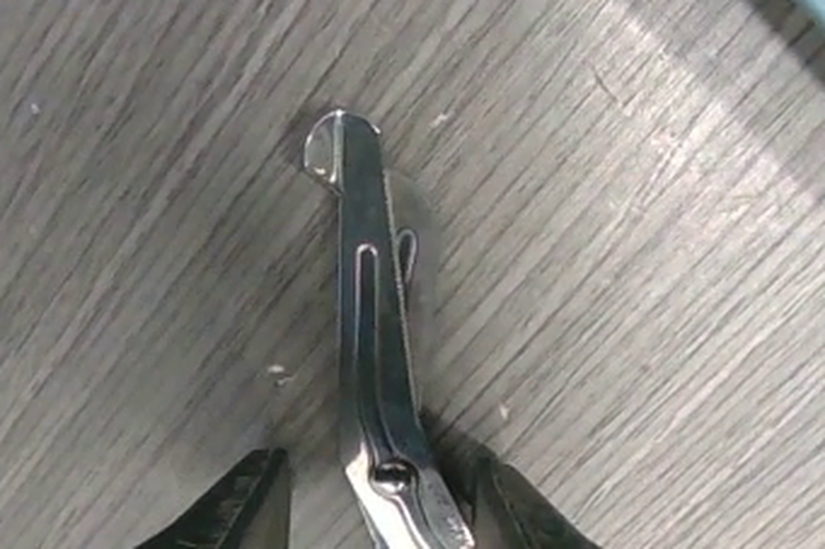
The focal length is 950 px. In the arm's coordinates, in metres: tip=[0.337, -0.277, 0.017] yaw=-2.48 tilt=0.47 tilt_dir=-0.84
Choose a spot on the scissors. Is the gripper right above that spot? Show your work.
Scissors: at (419, 530)
Where the gripper would land: (375, 472)
Error right in the picture ≈ 0.008 m
Error up in the picture ≈ -0.010 m
Picture right, in the arm's axes = (cos(yaw), sin(yaw)) = (cos(-2.48), sin(-2.48)) = (-0.789, -0.614)
Picture up, in the arm's axes = (-sin(yaw), cos(yaw)) = (0.614, -0.789)
Move = error right × picture right + error up × picture up = 0.008 × (-0.789, -0.614) + (-0.010) × (0.614, -0.789) = (-0.012, 0.003) m
Target = tip + move = (0.337, -0.277) + (-0.012, 0.003) = (0.325, -0.274) m
Distance to move = √((-0.012)² + 0.003²) = 0.012 m
Lined up (within 0.02 m)? 0.012 < 0.02, so yes
